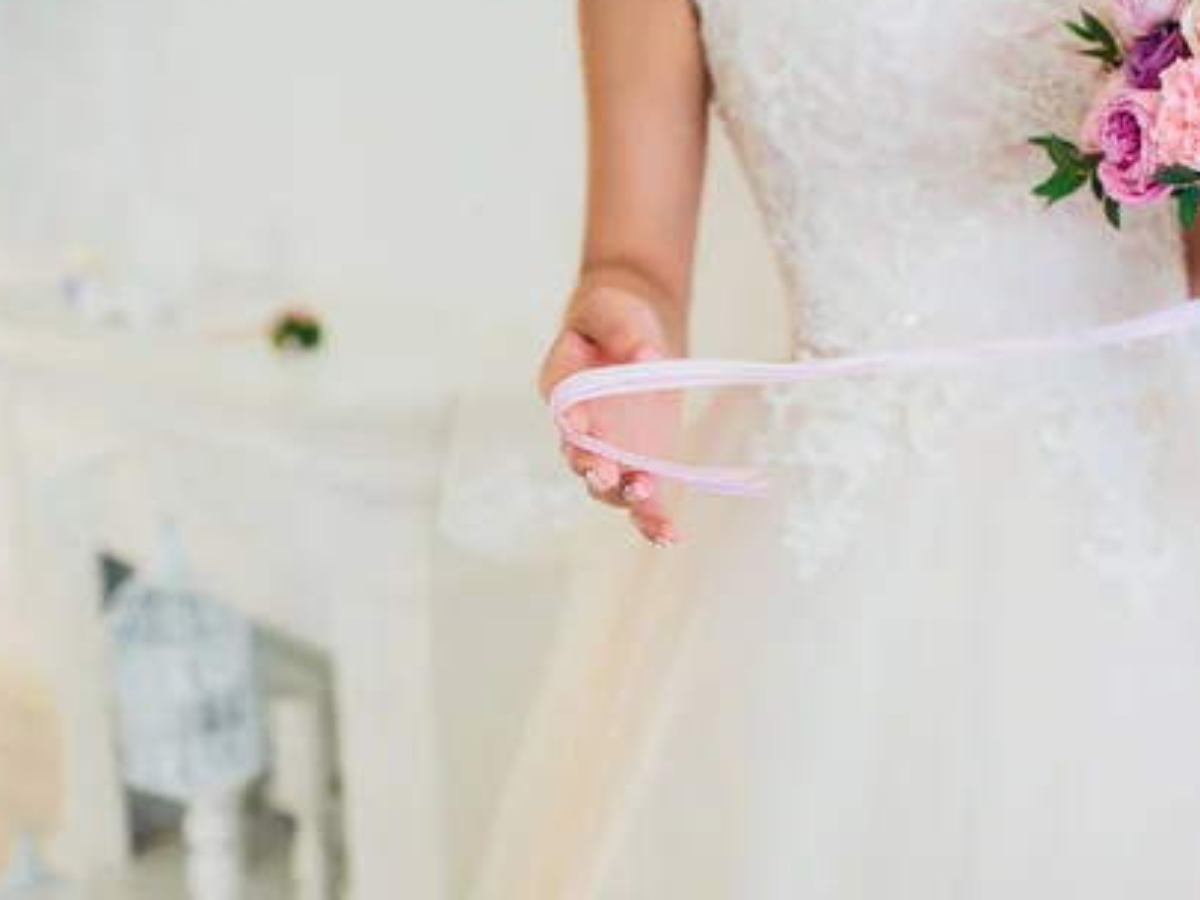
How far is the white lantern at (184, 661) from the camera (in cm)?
170.4
